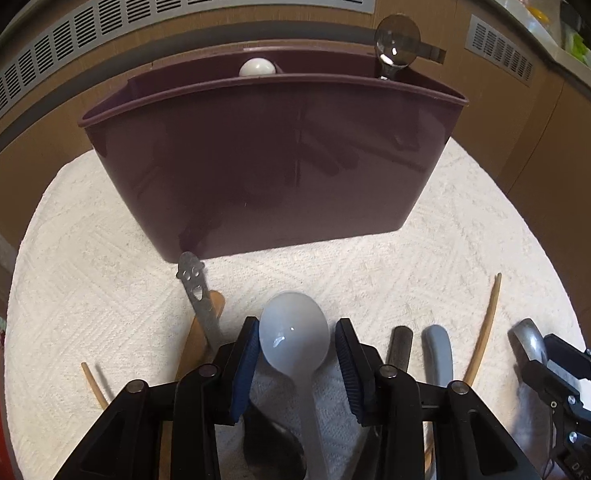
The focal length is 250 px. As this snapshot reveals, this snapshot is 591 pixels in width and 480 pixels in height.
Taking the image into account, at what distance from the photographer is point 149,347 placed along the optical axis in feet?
0.362

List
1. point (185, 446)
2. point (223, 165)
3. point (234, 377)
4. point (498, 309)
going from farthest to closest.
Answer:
1. point (498, 309)
2. point (223, 165)
3. point (234, 377)
4. point (185, 446)

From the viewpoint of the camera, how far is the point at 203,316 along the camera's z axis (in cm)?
12.3

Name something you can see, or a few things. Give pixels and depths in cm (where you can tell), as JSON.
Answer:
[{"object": "cut-out metal handle", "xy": [197, 296], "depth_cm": 13.2}, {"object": "metal spoon", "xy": [397, 46]}, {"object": "translucent white spoon", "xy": [294, 336], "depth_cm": 11.0}, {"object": "maroon utensil caddy", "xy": [272, 167], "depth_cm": 10.4}, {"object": "white-tipped utensil", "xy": [256, 67], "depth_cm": 11.2}]

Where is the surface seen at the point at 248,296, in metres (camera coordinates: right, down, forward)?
(-0.026, 0.031, 0.133)

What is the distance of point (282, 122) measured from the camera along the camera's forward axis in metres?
0.087

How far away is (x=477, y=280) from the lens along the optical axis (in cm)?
14.3

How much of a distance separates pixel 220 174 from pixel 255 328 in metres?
0.070

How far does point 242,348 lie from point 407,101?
0.123 metres

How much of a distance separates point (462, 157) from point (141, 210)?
33.0 centimetres

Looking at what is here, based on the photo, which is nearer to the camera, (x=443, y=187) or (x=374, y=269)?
(x=374, y=269)

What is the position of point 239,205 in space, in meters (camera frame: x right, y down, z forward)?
(-0.027, -0.017, 0.118)

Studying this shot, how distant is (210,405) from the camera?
61 millimetres

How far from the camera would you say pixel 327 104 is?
0.083 m

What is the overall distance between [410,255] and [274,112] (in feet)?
0.410

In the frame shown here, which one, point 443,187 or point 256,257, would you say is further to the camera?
point 443,187

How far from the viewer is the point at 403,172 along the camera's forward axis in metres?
0.122

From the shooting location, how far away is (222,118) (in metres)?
0.079
